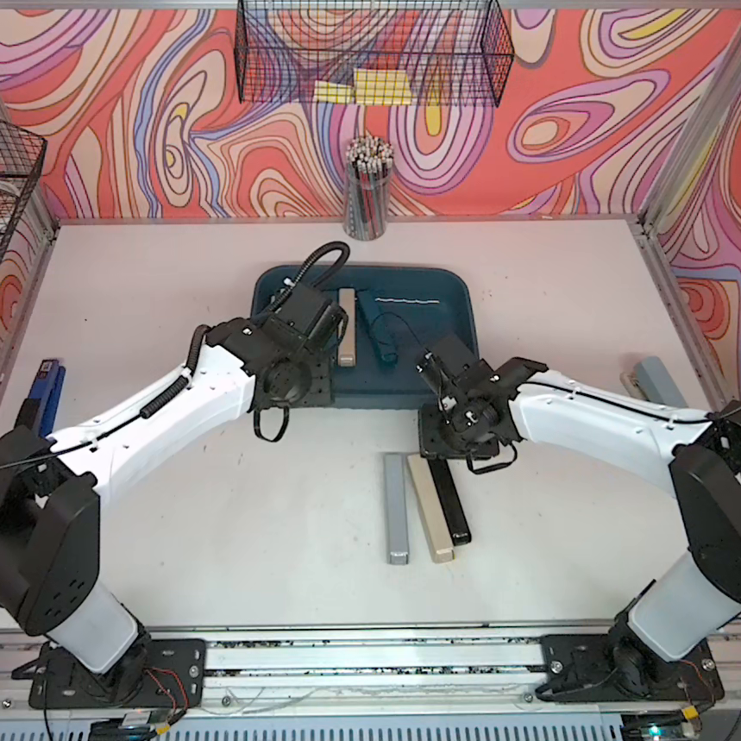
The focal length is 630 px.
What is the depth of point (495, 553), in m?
0.835
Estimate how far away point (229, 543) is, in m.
0.858
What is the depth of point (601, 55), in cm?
101.3
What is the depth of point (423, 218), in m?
1.262
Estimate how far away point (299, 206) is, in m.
1.242
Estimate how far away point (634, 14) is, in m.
0.962
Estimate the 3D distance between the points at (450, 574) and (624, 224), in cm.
76.1
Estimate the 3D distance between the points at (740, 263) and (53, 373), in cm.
109.3
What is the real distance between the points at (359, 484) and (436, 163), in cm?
60.1
